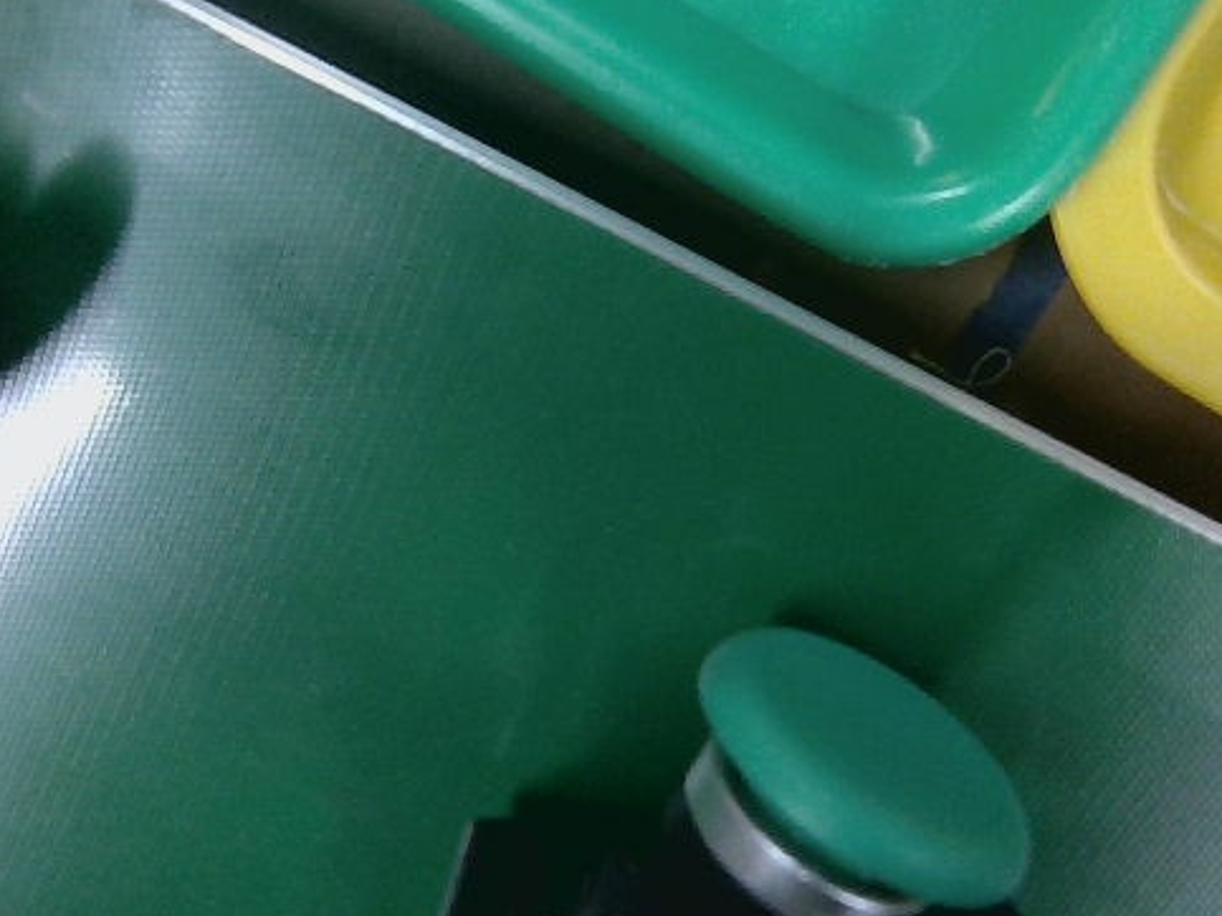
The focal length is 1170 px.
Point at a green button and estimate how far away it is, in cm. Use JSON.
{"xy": [858, 767], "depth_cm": 12.5}
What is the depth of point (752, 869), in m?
0.122
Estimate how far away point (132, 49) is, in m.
0.135
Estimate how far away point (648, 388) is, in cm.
14.1
